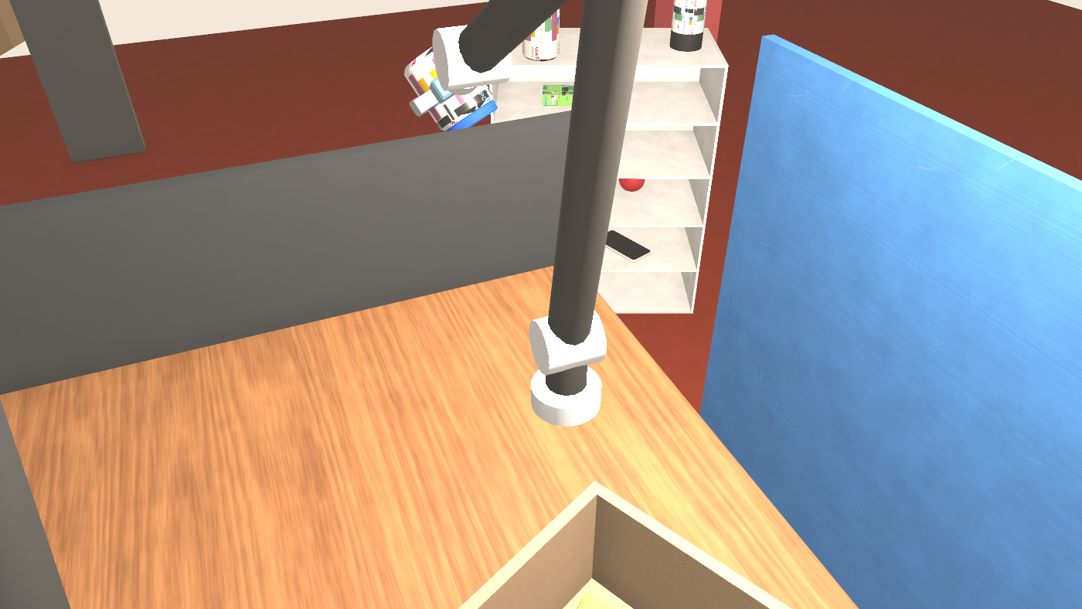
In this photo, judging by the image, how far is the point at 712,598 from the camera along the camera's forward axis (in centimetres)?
60.9

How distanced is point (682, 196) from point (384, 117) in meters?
1.630

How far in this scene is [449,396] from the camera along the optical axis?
923 mm

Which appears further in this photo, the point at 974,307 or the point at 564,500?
the point at 974,307

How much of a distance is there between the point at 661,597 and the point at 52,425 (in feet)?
2.305

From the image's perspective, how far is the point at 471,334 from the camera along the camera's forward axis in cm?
101.8

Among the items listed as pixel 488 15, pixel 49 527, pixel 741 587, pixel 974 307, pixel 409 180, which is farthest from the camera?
pixel 409 180

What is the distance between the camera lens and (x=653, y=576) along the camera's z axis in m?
0.651

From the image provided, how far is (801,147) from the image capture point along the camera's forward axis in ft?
3.506

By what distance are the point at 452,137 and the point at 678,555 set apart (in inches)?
22.94

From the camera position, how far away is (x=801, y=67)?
103.2cm

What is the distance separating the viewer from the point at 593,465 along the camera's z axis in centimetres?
83.6

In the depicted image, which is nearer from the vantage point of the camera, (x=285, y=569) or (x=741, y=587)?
(x=741, y=587)

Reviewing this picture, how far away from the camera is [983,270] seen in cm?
84.3

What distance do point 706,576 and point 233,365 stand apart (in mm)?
640

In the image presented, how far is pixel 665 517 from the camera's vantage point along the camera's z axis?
2.563ft

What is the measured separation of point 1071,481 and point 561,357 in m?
0.539

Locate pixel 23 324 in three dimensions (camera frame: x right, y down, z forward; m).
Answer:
(-0.590, 0.023, 0.891)

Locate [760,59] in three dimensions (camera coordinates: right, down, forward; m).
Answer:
(0.312, -0.347, 1.107)

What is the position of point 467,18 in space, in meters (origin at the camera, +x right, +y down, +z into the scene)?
(-0.412, -1.613, 4.410)

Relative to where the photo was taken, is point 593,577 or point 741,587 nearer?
point 741,587

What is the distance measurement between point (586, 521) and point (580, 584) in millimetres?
86

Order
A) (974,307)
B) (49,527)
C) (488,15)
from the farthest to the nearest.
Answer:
(974,307)
(49,527)
(488,15)
